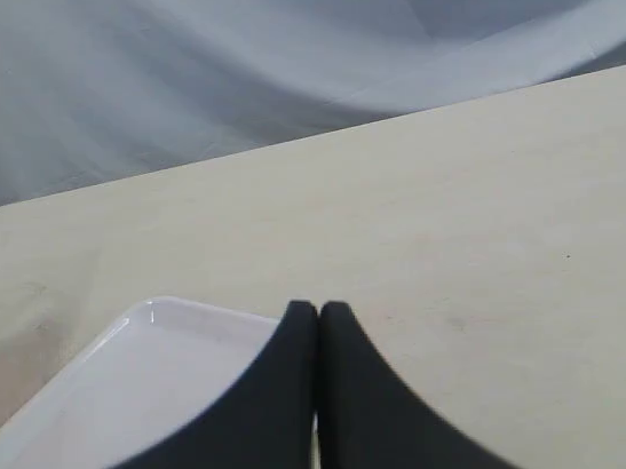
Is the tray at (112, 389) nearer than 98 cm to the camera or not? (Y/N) Y
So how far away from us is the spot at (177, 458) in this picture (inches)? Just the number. 2.5
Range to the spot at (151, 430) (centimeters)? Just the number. 35.6
